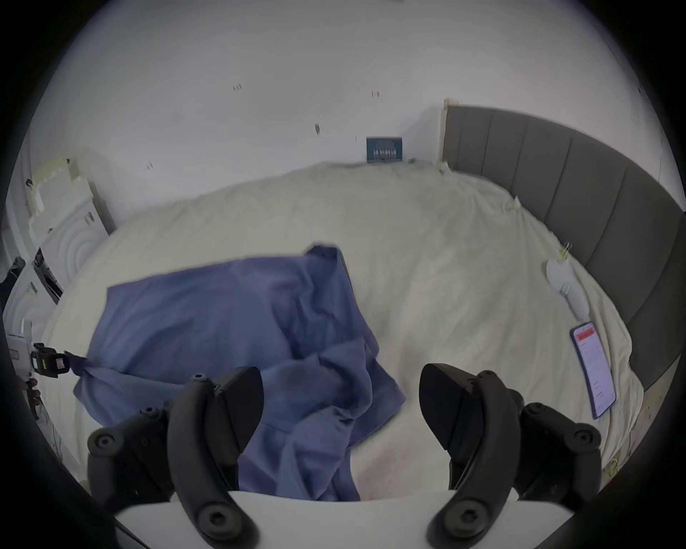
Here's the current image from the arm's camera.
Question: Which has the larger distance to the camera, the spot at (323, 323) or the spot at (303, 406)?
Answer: The spot at (323, 323).

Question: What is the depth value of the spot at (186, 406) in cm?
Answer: 4.6 cm.

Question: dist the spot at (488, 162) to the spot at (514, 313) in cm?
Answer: 54.9 cm.

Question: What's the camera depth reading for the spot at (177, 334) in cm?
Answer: 23.4 cm.

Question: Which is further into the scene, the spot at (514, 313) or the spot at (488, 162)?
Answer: The spot at (488, 162).

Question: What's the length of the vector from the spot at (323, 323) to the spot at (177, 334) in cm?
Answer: 23.1 cm.

